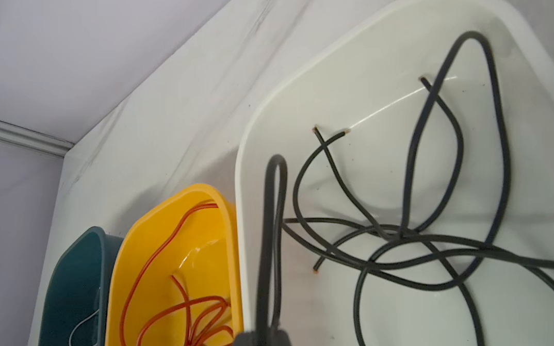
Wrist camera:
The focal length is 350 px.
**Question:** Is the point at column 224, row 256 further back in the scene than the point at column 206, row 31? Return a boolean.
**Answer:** false

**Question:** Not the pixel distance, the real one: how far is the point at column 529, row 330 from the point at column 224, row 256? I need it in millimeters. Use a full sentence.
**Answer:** The straight-line distance between the point at column 529, row 330 and the point at column 224, row 256 is 214 millimeters.

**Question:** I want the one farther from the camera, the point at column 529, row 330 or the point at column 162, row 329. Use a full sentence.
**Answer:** Comparing the point at column 162, row 329 and the point at column 529, row 330, the more distant object is the point at column 162, row 329.

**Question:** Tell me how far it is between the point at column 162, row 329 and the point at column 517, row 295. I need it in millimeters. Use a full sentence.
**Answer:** A string stretched from the point at column 162, row 329 to the point at column 517, row 295 would measure 275 millimeters.

